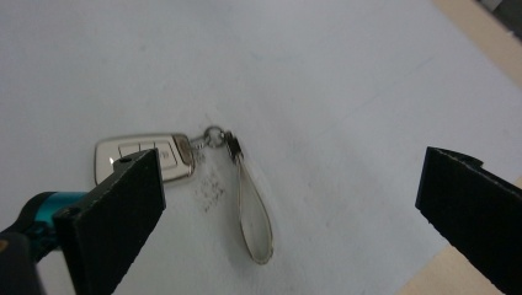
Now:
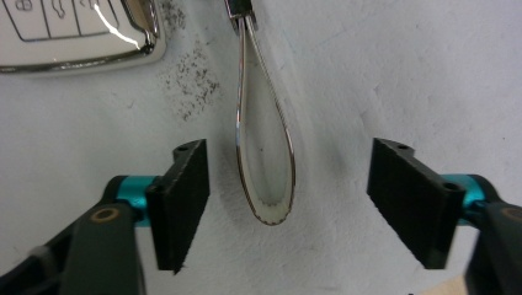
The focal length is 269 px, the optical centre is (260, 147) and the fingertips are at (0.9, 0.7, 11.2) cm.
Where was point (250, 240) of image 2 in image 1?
[250, 287]
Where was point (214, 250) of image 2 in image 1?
out of view
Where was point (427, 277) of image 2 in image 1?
out of view
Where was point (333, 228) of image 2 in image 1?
[302, 272]
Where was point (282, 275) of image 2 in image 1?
out of view
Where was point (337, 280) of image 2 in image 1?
out of view
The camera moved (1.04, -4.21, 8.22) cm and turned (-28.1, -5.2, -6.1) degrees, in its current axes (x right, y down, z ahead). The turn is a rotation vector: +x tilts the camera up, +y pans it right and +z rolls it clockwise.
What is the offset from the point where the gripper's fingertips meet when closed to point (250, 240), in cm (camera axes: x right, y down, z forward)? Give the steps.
Match in image 1: (250, 287)
Lens distortion: small
Corrected for the turn = (250, 287) rotated by (28.1, 5.2, 6.1) degrees = (268, 144)
Disparity in y = 144 - 240 = -96 px
Pixels from centre = 144 - 147 = -3 px
Depth = (focal length * move down - pixels from centre * move ahead) / disparity = (269 * (-4.21) - (-3) * 8.22) / (-96) = (-1132.49 - (-24.66)) / (-96) = -1107.83 / (-96) = 11.5 cm
Right of the camera = (x - centre x) * depth / focal length = (250 - 260) * 11.5 / 269 = -0.4 cm
Down from the camera = (y - centre y) * depth / focal length = (240 - 147) * 11.5 / 269 = 4.0 cm
Offset = (right, down, depth) - fingertips = (-0.4, 4.0, 11.5) - (0.9, 0.7, 11.2) = (-1.3, 3.3, 0.3) cm
Would closing now pinch that exact spot? no
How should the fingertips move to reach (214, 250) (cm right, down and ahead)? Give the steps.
Match in image 1: out of view, so can't triangulate
Depth ~ 11.9 cm
Right of the camera = (x - centre x) * depth / focal length = (214 - 260) * 11.9 / 269 = -2.0 cm
Down from the camera = (y - centre y) * depth / focal length = (250 - 147) * 11.9 / 269 = 4.6 cm
Offset = (right, down, depth) - fingertips = (-2.0, 4.6, 11.9) - (0.9, 0.7, 11.2) = (-2.9, 3.9, 0.7) cm
Would closing now pinch that exact spot? no
